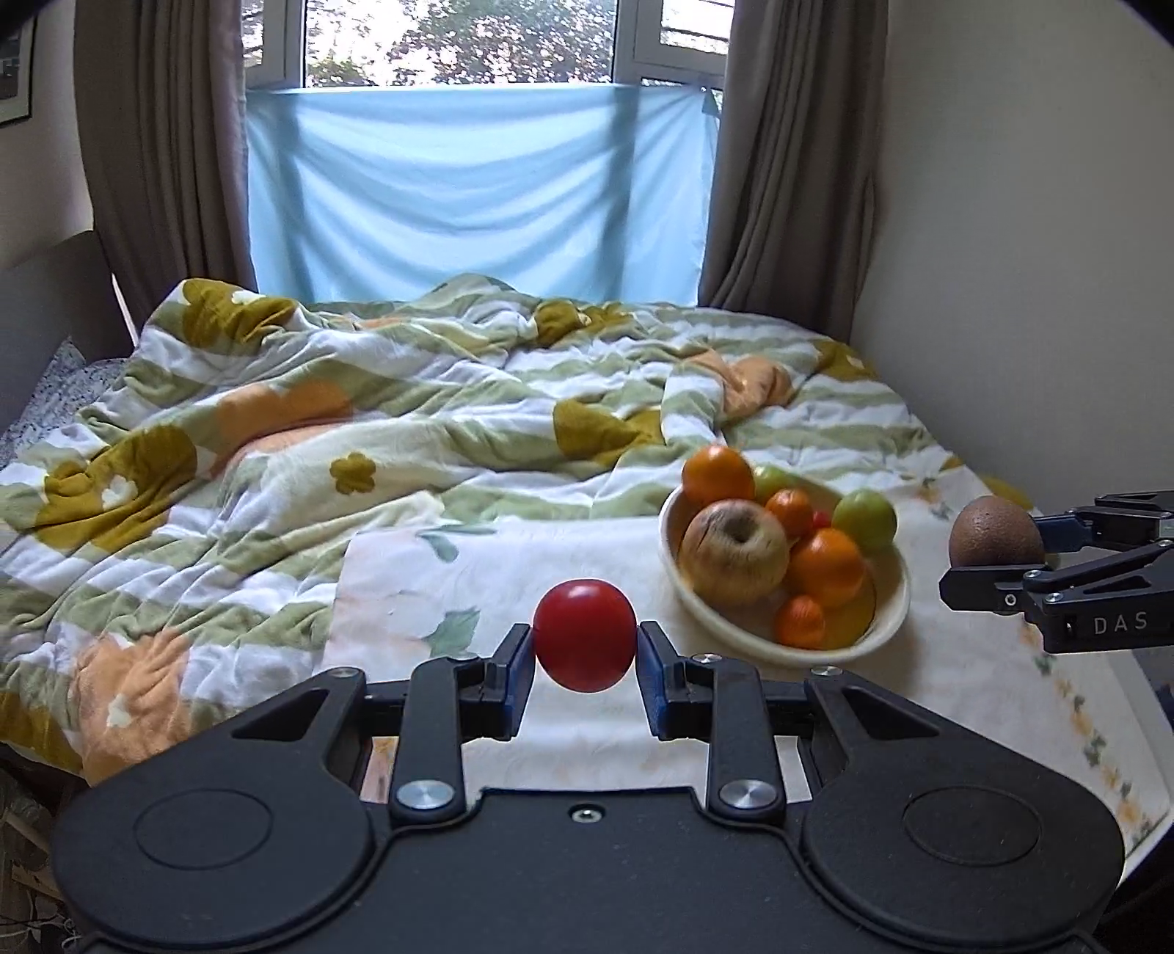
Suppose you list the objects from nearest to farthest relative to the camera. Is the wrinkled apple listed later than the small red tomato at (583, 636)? yes
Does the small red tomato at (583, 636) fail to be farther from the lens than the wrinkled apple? yes
